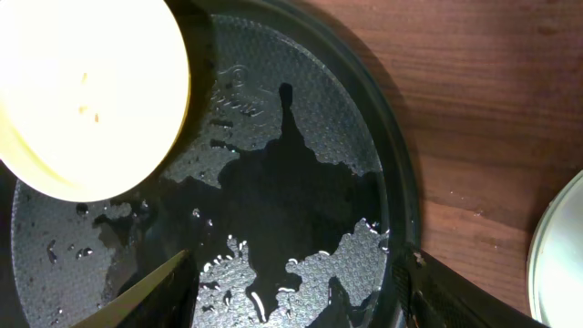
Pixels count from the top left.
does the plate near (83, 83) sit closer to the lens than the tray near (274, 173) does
no
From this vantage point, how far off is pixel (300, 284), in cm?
approximately 20.3 cm
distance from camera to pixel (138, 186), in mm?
approximately 242 mm
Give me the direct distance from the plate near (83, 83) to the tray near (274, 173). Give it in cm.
approximately 18.5 cm
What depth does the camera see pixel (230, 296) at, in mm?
approximately 214 mm
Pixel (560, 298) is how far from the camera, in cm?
approximately 16.6 cm
